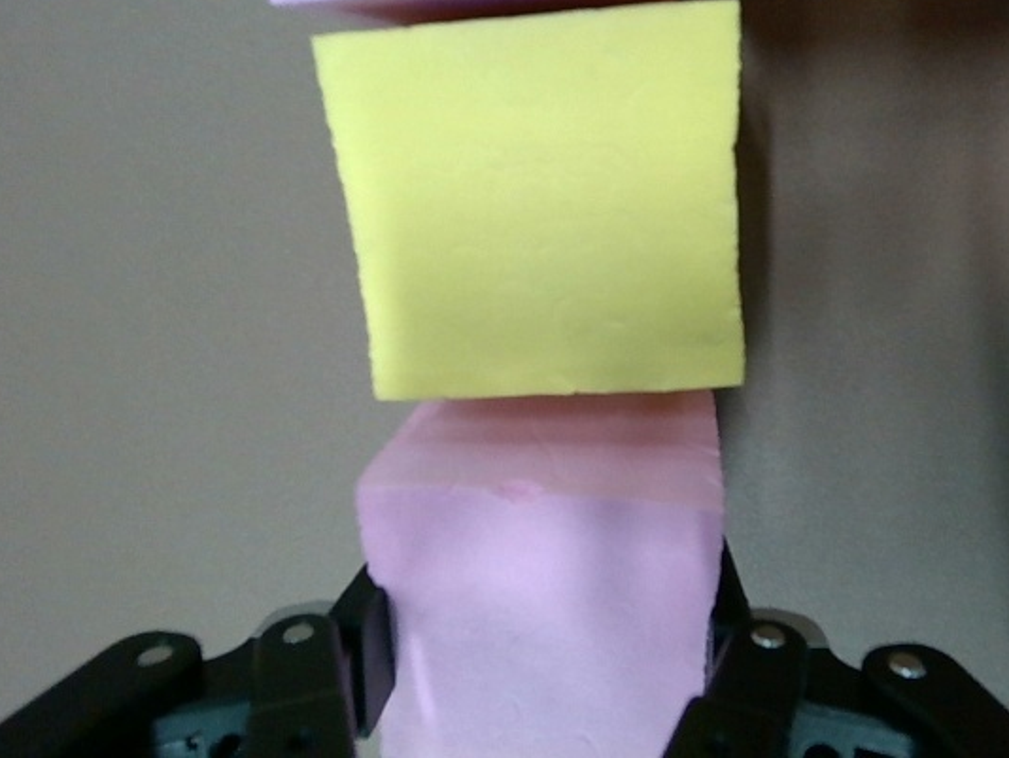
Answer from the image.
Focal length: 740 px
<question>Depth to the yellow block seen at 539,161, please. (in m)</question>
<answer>About 0.111 m from the camera.</answer>
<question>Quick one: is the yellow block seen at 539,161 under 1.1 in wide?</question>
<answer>No.</answer>
